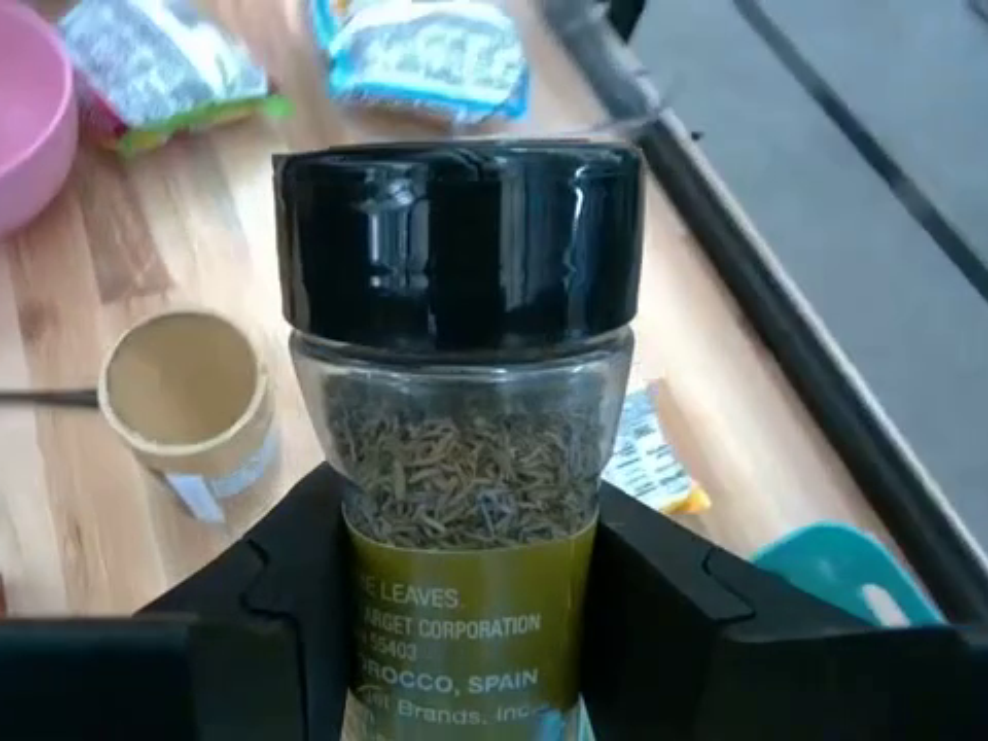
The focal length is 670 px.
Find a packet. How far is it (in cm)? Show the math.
Position in the image: (425, 54)
Edge pixels: (330, 62), (525, 62)
Size in the image = 525 - 330 = 195 px
True size ≈ 12.4 cm
Distance from the camera = focal length × true size / size in the image = 670 × 12.4 / 195 = 42.6 cm
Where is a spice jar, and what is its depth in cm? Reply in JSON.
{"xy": [462, 245], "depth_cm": 6.3}
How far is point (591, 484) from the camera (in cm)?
7.6
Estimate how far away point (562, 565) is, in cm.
7.5
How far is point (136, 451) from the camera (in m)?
0.228
